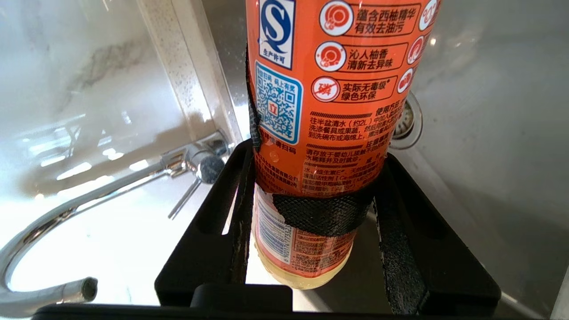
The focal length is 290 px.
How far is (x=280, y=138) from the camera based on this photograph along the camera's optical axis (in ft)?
0.32

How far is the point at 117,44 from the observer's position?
0.43 m

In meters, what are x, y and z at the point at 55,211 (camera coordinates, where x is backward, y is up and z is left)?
(-0.392, -0.065, 0.316)

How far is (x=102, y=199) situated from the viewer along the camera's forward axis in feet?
1.38

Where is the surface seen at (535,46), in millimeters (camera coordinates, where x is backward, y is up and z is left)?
(-274, 114, -241)

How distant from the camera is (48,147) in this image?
42.3cm

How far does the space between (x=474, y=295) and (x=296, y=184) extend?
0.06 m

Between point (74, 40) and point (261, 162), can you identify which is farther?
point (74, 40)

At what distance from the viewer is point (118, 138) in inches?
18.40

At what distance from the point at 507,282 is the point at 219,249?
1.597 ft

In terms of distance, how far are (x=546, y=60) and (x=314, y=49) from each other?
320mm

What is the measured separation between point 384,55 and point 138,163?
50.4 cm

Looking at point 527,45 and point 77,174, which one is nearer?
point 527,45

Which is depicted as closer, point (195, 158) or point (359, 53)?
point (359, 53)

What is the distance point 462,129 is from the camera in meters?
0.37

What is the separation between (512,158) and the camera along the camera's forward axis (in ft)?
1.09

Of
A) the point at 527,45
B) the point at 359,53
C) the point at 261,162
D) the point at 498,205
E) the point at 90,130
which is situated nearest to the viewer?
the point at 359,53

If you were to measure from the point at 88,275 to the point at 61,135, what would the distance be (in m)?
0.25

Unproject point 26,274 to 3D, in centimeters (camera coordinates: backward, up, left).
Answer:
(-45.4, -17.5, 41.0)

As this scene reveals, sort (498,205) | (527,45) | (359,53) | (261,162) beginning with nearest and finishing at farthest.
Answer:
(359,53) → (261,162) → (527,45) → (498,205)

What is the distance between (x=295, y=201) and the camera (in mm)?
110

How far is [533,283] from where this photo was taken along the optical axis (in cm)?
37.3

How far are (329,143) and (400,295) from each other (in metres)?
0.05
